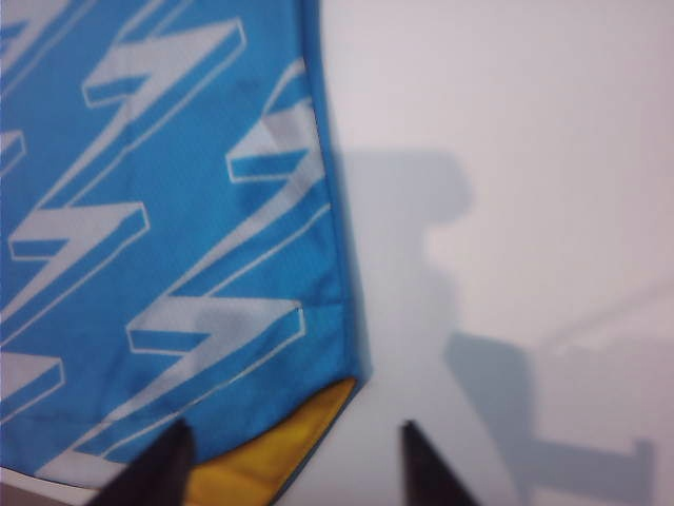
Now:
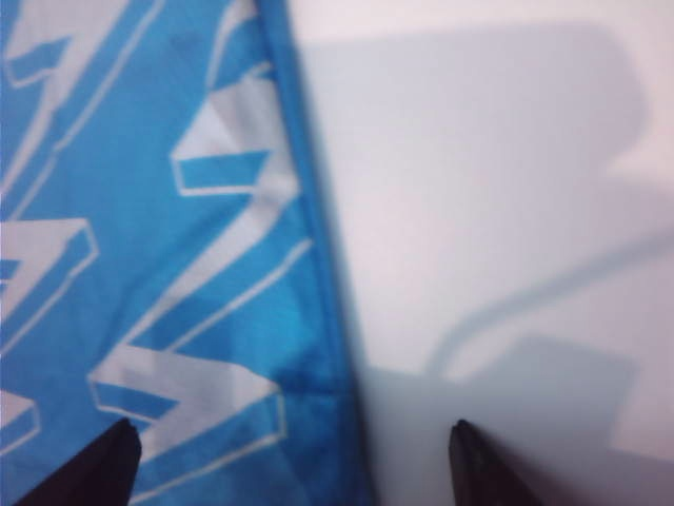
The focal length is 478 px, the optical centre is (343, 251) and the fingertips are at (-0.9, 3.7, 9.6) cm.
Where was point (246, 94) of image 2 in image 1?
[295, 116]
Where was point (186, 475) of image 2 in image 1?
[212, 389]
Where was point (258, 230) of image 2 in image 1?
[290, 202]
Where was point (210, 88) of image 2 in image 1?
[265, 112]
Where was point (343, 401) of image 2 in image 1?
[347, 306]
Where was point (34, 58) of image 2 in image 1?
[113, 87]
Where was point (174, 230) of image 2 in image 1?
[221, 207]
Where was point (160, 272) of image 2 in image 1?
[205, 238]
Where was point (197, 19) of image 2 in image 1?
[261, 71]
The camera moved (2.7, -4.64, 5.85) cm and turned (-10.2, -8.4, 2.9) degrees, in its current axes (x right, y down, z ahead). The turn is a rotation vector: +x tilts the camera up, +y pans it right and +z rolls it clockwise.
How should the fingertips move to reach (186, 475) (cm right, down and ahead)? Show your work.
In image 1: (212, 389)
Lens distortion: small
With the camera's turn undone = (212, 389) rotated by (10.2, 8.4, -2.9) degrees = (293, 302)
Disparity in y = 302 - 475 = -173 px
Pixels from centre = 302 - 251 = 51 px
Depth = (focal length × move down - pixels from centre × move ahead) / disparity = (478 × (-4.64) - 51 × 5.85) / (-173) = (-2217.92 - 298.35) / (-173) = -2516.27 / (-173) = 14.5 cm
Right of the camera = (x - centre x) × depth / focal length = (186 - 343) × 14.5 / 478 = -4.8 cm
Down from the camera = (y - centre y) × depth / focal length = (475 - 251) × 14.5 / 478 = 6.8 cm
From the fingertips = (right, down, depth) - fingertips = (-4.8, 6.8, 14.5) - (-0.9, 3.7, 9.6) = (-3.9, 3.1, 4.9) cm
Would closing now pinch that exact spot? no
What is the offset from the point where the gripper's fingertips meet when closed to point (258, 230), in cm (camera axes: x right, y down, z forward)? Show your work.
In image 1: (290, 202)
Lens distortion: small
With the camera's turn undone = (290, 202) rotated by (10.2, 8.4, -2.9) degrees = (355, 115)
Disparity in y = 115 - 230 = -115 px
Pixels from centre = 115 - 251 = -136 px
Depth = (focal length × move down - pixels from centre × move ahead) / disparity = (478 × (-4.64) - (-136) × 5.85) / (-115) = (-2217.92 - (-795.6)) / (-115) = -1422.32 / (-115) = 12.4 cm
Right of the camera = (x - centre x) × depth / focal length = (258 - 343) × 12.4 / 478 = -2.2 cm
Down from the camera = (y - centre y) × depth / focal length = (230 - 251) × 12.4 / 478 = -0.5 cm
From the fingertips = (right, down, depth) - fingertips = (-2.2, -0.5, 12.4) - (-0.9, 3.7, 9.6) = (-1.3, -4.2, 2.8) cm
Would closing now pinch that exact spot? no
